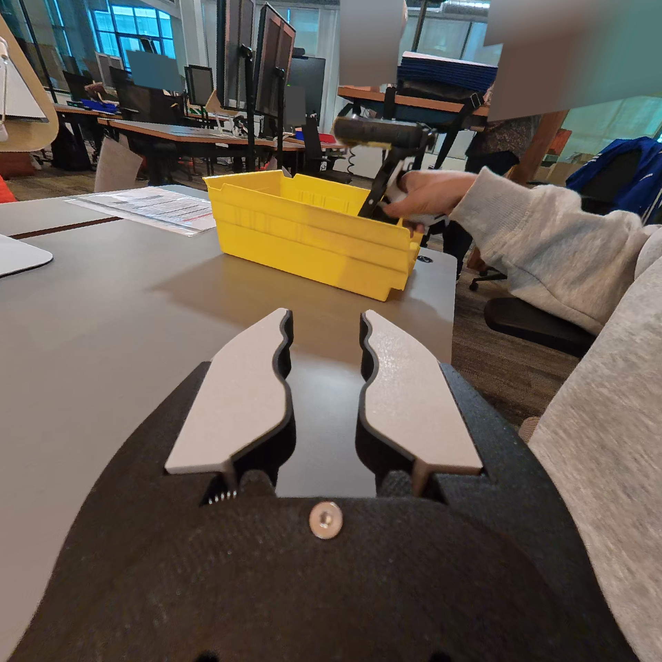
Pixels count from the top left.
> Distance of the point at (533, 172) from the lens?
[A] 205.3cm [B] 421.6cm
A
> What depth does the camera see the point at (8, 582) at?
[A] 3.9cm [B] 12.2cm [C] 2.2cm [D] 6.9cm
B
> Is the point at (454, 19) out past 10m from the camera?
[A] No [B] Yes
A
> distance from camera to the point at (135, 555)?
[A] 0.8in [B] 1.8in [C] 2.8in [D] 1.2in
B
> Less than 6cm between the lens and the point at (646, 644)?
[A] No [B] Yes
A
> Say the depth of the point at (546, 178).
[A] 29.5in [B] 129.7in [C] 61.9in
B
